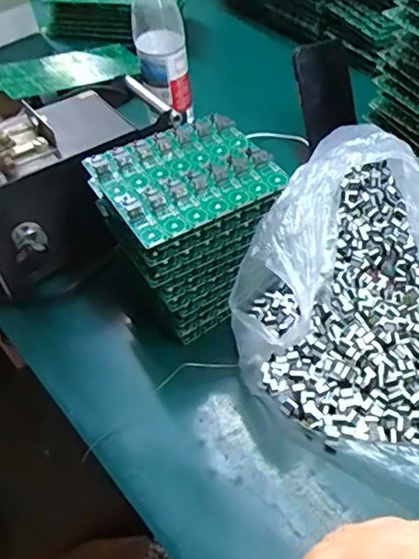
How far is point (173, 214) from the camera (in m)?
0.49
